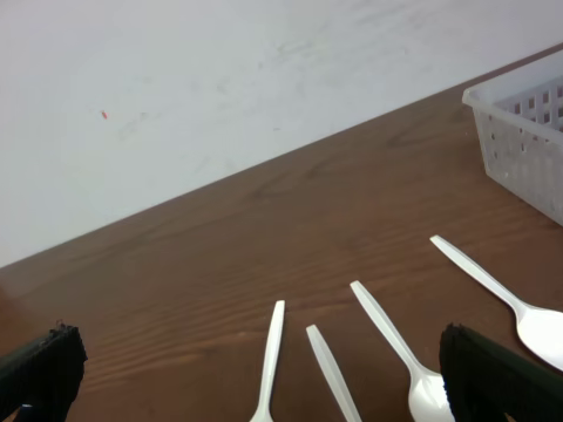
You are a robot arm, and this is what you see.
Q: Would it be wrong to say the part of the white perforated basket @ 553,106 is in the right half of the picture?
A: no
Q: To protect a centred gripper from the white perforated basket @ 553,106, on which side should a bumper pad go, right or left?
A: right
